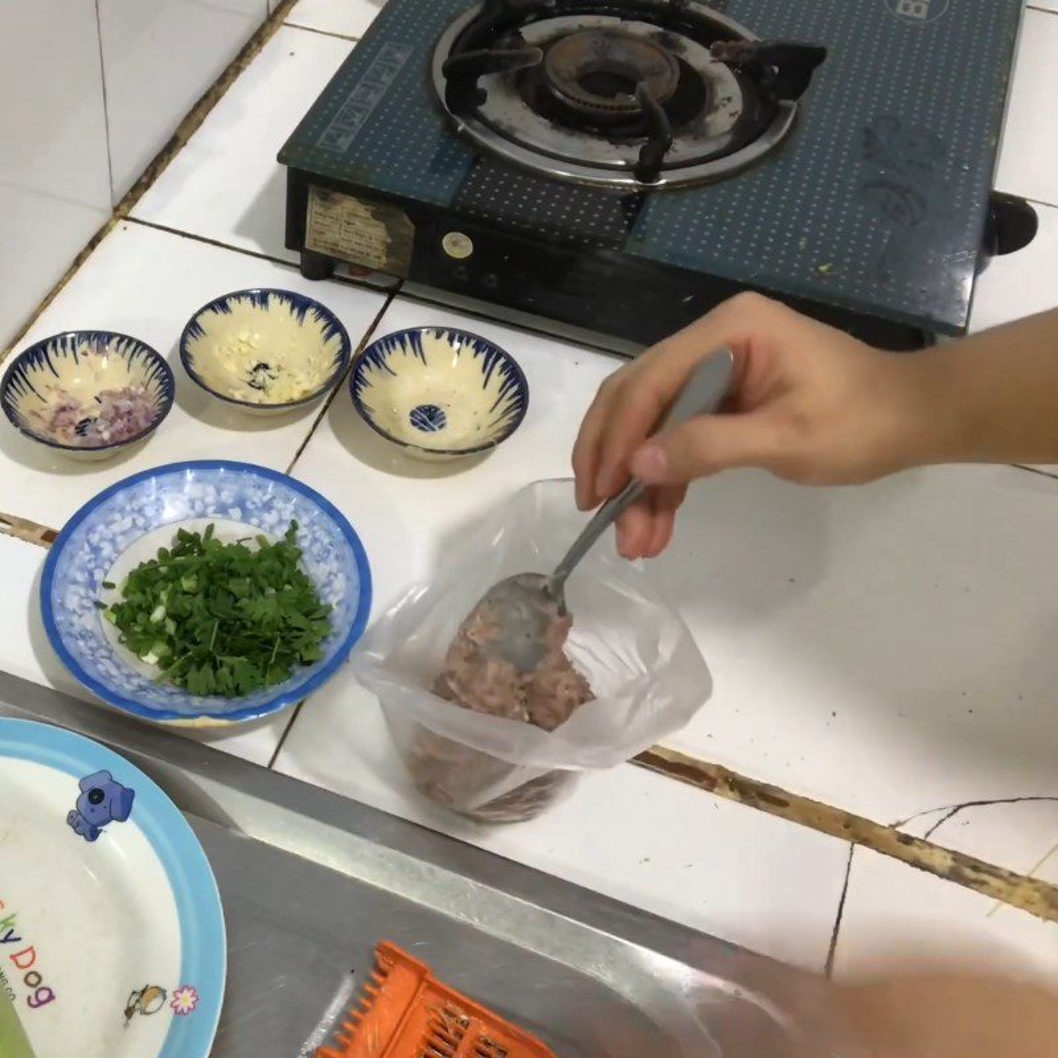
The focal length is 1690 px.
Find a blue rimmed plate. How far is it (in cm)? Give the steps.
Position in the image: (155, 528)
Endpoints: (41, 607), (361, 546)
Size in the image = sqrt((361 - 41)^2 + (607 - 546)^2) = 326 px
Physical size ≈ 15.9 cm
Distance = focal length * physical size / size in the image = 1690 * 15.9 / 326 = 82.4 cm
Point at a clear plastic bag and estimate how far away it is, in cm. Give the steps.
Position in the image: (597, 646)
Endpoints: (390, 733), (668, 603)
Size in the image = sqrt((668 - 390)^2 + (733 - 603)^2) = 307 px
Physical size ≈ 14.2 cm
Distance = focal length * physical size / size in the image = 1690 * 14.2 / 307 = 78.2 cm
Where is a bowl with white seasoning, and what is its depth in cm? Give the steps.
Position in the image: (439, 392)
Endpoints: (349, 378), (528, 405)
Size in the image = sqrt((528 - 349)^2 + (405 - 378)^2) = 181 px
Physical size ≈ 10.1 cm
Distance = focal length * physical size / size in the image = 1690 * 10.1 / 181 = 94.3 cm
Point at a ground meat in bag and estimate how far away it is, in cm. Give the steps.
Position in the image: (496, 700)
Endpoints: (464, 811), (560, 618)
Size in the image = sqrt((560 - 464)^2 + (811 - 618)^2) = 216 px
Physical size ≈ 9.7 cm
Distance = focal length * physical size / size in the image = 1690 * 9.7 / 216 = 75.9 cm
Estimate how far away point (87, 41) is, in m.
0.92
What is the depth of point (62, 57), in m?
0.89
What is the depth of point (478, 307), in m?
1.00
